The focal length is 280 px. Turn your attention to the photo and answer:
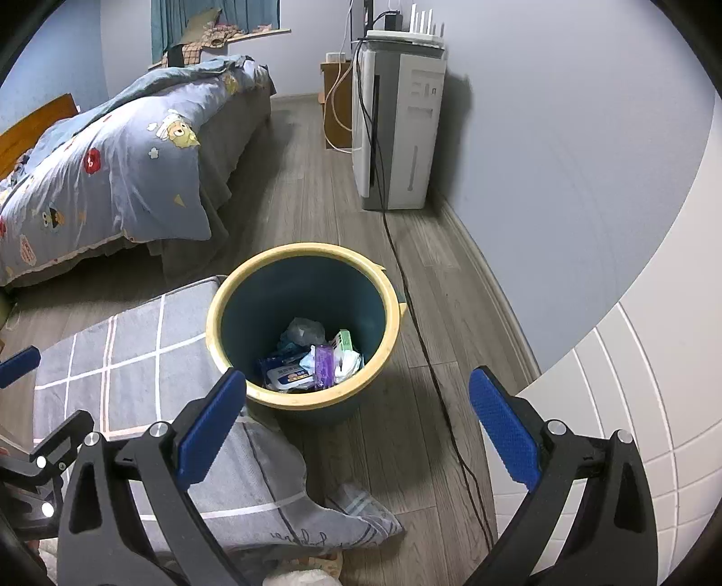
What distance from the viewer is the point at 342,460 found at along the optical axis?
17.72 inches

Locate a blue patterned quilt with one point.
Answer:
(103,180)

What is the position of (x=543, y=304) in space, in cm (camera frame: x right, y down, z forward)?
(38.0, 1.8, 47.7)

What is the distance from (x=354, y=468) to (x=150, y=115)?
0.915m

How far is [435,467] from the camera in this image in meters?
0.440

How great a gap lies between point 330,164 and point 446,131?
61.7cm

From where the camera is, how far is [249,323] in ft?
1.399

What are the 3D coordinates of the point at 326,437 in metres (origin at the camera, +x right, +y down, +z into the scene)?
(-0.060, 0.271, 0.478)

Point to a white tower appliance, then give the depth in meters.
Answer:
(397, 121), 0.707 meters

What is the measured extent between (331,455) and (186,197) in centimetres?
63.7

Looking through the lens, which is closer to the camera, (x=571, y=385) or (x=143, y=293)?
(x=571, y=385)

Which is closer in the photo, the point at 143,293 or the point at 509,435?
the point at 509,435

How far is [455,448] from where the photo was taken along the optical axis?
1.519ft

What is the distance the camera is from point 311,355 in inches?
18.79

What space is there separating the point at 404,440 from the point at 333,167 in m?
1.155

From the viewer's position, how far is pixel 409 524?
1.204 feet

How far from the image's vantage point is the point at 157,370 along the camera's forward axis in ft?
1.033

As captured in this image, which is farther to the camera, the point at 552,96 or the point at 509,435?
the point at 552,96

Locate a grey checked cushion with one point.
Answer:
(135, 351)

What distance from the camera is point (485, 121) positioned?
55.5cm
